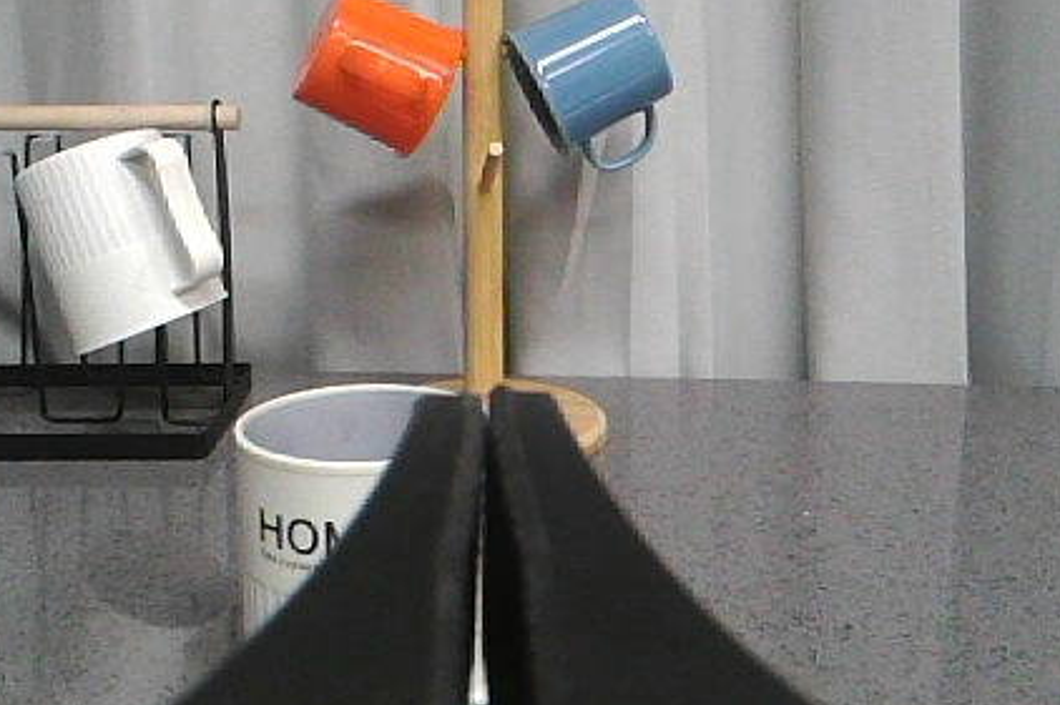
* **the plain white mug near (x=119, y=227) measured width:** 0.09 m
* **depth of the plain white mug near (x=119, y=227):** 0.63 m
